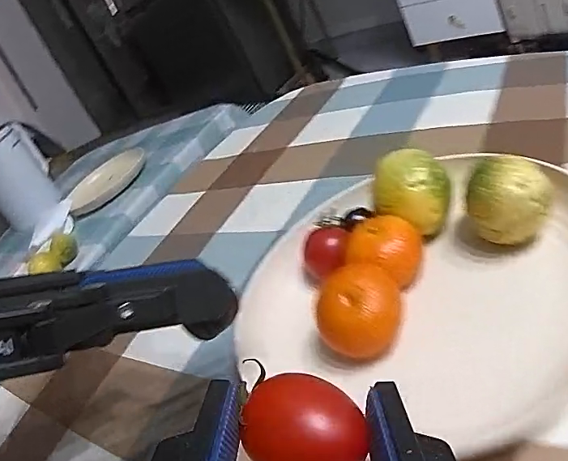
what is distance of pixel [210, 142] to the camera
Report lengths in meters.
Approximately 0.984 m.
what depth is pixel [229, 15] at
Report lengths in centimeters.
It's roughly 197.1 cm from the lens.
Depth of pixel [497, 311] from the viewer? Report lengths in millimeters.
About 219 mm.
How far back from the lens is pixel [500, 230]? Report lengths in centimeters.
23.0 cm.
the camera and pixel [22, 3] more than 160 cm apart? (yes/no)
yes
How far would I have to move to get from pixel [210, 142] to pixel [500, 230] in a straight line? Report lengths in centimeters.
approx 81.5 cm
